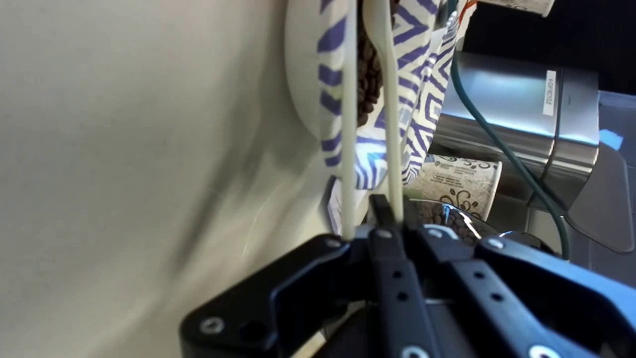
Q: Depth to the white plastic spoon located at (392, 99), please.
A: 14.8 centimeters
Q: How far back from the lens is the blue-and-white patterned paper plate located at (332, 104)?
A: 11.6 centimeters
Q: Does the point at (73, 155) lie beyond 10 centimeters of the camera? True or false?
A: false
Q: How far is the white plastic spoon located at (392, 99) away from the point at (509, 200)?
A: 45.7 centimeters
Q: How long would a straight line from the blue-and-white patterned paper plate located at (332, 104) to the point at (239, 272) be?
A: 9.1 centimeters
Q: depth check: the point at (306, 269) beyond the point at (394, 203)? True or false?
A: false
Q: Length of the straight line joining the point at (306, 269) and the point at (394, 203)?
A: 5.8 centimeters
